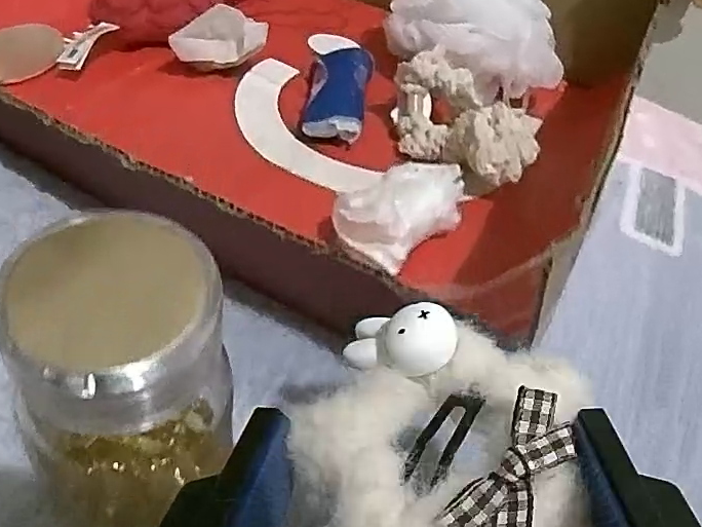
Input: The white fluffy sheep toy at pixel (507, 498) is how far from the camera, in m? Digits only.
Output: 0.101
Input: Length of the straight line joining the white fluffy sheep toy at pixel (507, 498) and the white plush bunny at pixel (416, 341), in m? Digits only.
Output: 0.033
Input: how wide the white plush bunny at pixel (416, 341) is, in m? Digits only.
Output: 0.012
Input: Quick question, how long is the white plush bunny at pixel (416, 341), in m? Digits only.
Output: 0.023
